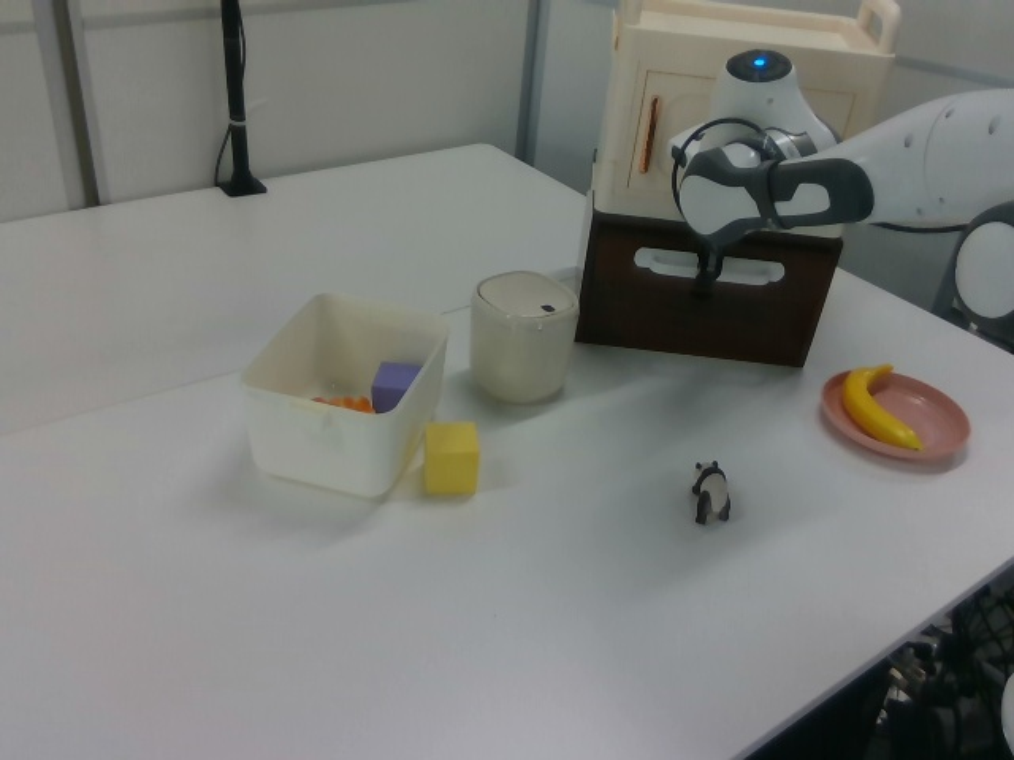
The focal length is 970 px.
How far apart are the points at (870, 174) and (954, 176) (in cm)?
7.9
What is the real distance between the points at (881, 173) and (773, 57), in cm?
26.8
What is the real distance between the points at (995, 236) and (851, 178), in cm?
19.0
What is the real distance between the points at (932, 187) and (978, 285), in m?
0.147
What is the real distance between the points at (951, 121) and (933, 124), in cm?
1.8
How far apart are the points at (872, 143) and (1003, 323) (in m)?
0.233
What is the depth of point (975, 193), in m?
0.762
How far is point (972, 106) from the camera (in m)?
0.768
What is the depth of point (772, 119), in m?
1.025
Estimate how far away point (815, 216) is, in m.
0.889
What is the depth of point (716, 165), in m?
0.986
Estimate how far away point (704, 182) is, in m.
0.995
